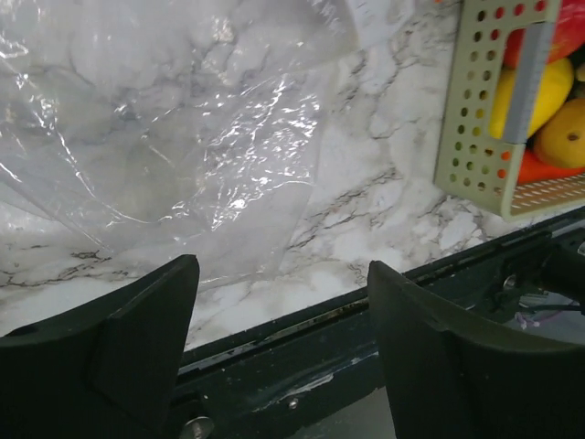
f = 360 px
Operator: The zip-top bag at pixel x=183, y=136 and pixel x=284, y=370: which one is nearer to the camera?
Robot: The zip-top bag at pixel x=183, y=136 is nearer.
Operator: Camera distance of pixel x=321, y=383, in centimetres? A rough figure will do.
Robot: Depth: 38 cm.
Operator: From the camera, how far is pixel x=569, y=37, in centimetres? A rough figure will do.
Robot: 26 cm or so.
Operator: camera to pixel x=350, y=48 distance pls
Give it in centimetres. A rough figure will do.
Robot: The camera is 26 cm from pixel x=350, y=48.
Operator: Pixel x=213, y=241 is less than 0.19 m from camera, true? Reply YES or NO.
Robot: NO
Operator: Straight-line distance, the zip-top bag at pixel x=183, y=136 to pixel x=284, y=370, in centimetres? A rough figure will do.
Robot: About 24 cm.
